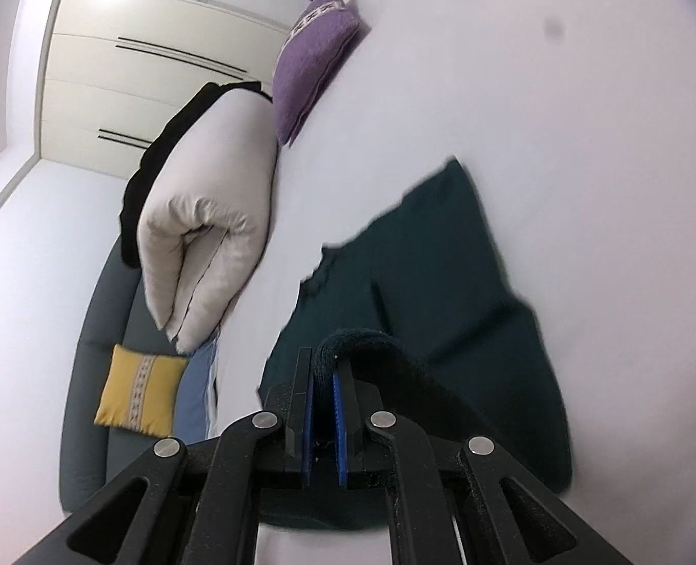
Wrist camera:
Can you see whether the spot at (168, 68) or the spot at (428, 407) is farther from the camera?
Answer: Farther: the spot at (168, 68)
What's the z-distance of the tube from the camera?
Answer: I don't see the tube anywhere in the frame.
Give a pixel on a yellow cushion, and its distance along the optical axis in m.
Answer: (141, 394), 1.22 m
